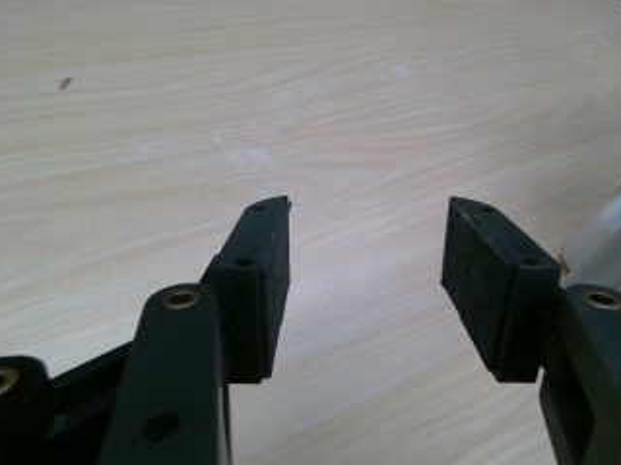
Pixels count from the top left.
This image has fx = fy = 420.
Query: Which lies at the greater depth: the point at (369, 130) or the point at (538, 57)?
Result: the point at (538, 57)
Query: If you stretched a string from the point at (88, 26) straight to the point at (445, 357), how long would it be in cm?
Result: approx. 36.7 centimetres
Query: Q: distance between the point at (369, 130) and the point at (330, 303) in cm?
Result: approx. 14.9 centimetres
